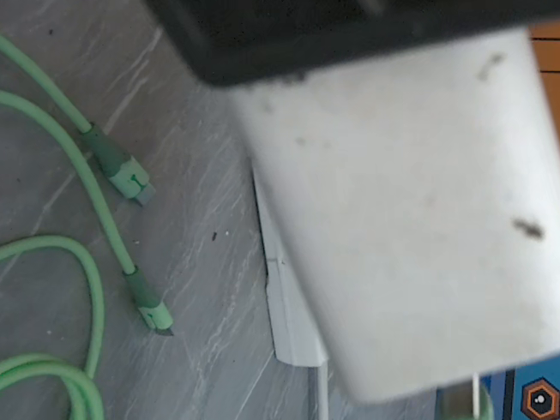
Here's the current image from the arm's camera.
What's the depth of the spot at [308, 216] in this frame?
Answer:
60 millimeters.
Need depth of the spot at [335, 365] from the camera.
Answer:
Around 66 millimeters.
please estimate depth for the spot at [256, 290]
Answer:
It's 321 millimeters away.
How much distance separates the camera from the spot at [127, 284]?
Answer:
That's 250 millimeters.
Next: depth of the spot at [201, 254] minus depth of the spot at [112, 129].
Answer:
It's 46 millimeters farther away.
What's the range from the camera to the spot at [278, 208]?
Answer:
It's roughly 62 millimeters from the lens.
